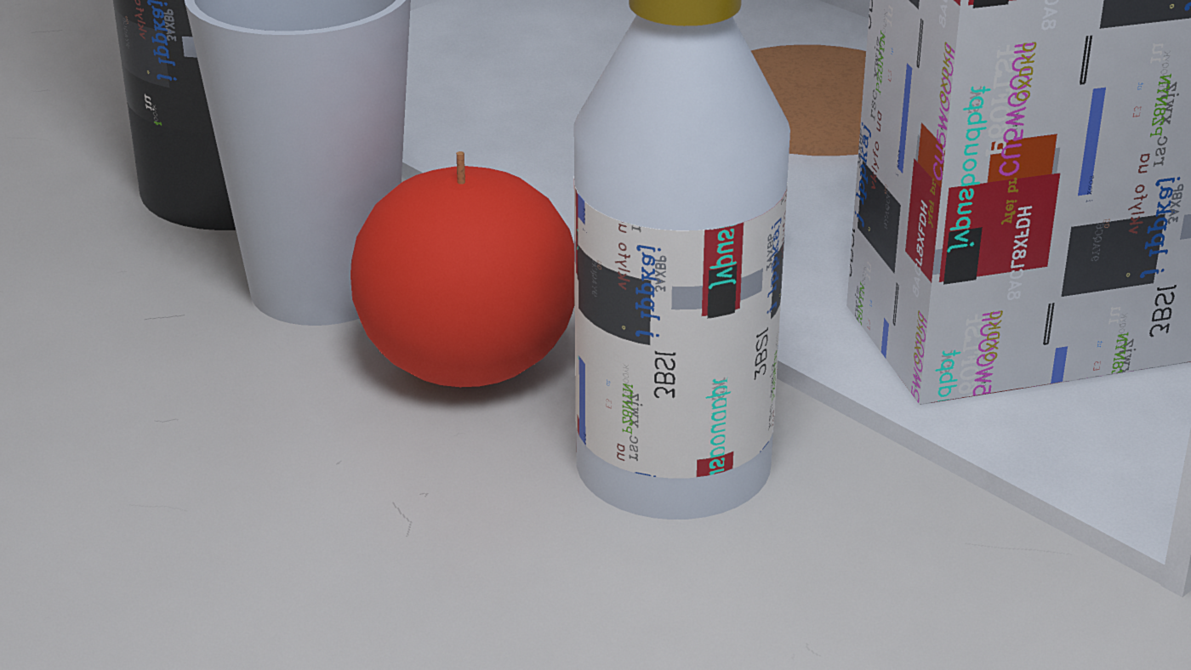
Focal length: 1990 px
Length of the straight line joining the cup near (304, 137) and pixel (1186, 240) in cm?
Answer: 27.8
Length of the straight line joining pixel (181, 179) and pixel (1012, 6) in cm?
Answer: 31.9
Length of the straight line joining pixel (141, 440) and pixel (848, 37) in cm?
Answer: 38.8
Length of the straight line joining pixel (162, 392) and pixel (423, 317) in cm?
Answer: 9.7
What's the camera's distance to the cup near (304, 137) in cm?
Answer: 63.1
